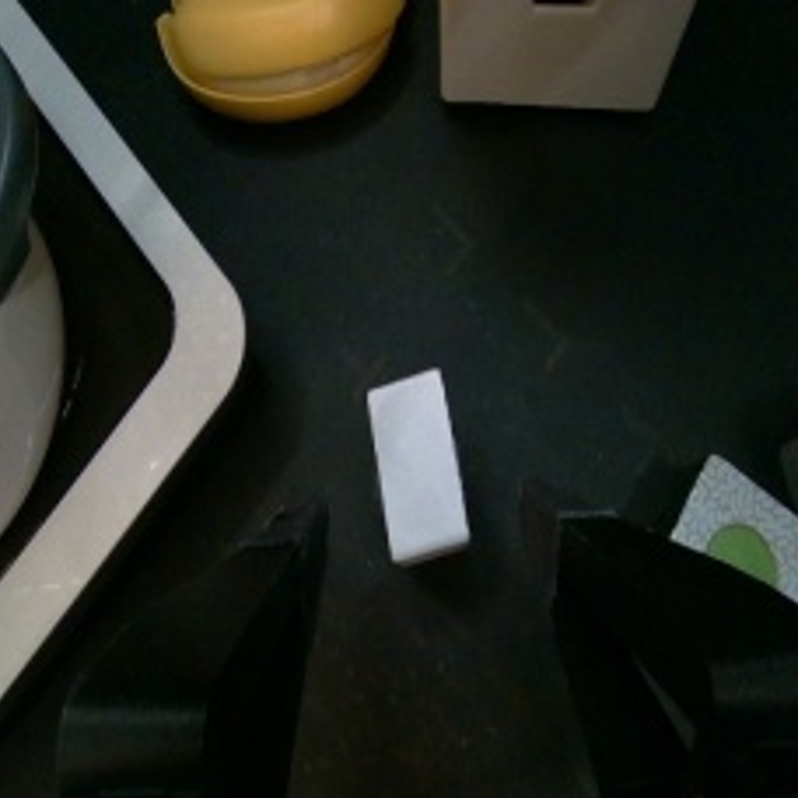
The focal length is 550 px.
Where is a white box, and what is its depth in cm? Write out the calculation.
Pixel: (561, 36)
Edges: (442, 56), (673, 56)
Apparent span = 673 - 442 = 231 px
Real span ~ 7.5 cm
Depth = focal length * real span / apparent span = 550 * 7.5 / 231 = 17.9 cm
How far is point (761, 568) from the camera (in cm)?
14.8
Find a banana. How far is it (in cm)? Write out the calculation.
Pixel: (281, 43)
Edges: (169, 61), (379, 61)
Apparent span = 379 - 169 = 210 px
Real span ~ 7.6 cm
Depth = focal length * real span / apparent span = 550 * 7.6 / 210 = 19.9 cm
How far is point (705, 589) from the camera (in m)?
0.085
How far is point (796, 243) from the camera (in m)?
0.183
